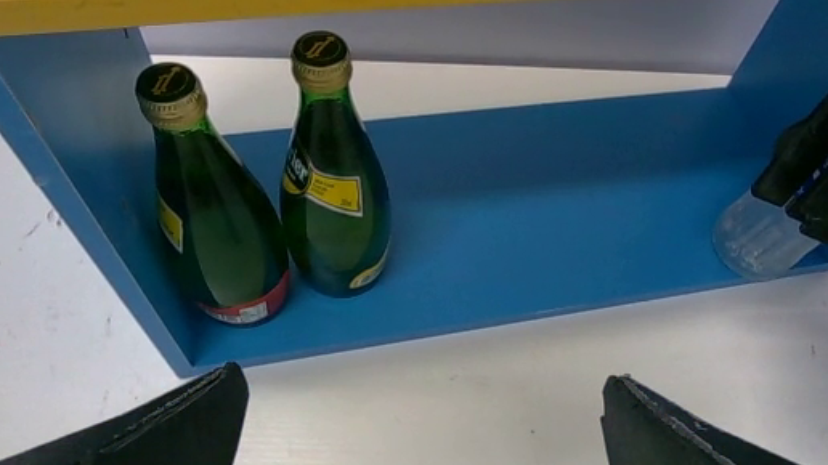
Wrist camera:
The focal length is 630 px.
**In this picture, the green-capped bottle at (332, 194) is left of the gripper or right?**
left

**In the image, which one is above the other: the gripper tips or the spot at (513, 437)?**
the gripper tips

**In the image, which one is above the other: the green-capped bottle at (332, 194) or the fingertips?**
the green-capped bottle at (332, 194)

